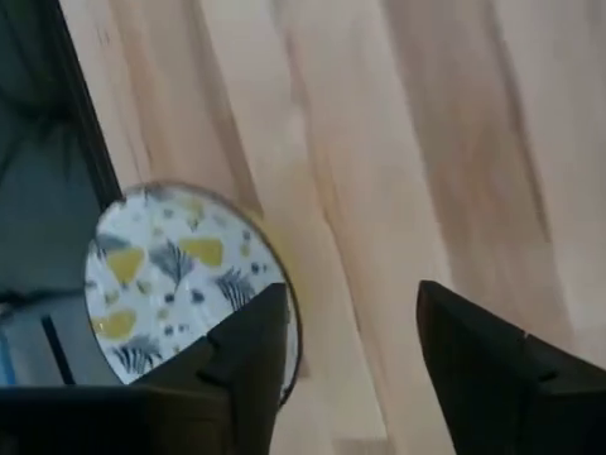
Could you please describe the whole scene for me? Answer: A round white dish with a pattern of yellow shapes and dark grey leaves sits on a light wooden surface, near its left edge. Two dark gripper fingers reach in from the bottom, and the area beyond the edge of the wood is dark.
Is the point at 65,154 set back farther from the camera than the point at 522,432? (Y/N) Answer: Y
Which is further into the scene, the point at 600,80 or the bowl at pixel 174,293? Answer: The bowl at pixel 174,293
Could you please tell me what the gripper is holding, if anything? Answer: The gripper's fingers are open, and nothing is visible between them except the wooden surface.
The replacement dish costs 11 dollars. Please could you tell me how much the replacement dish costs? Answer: The replacement dish costs 11 dollars.
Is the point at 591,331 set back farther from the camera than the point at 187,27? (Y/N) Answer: N
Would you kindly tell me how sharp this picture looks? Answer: Rather soft and blurry.
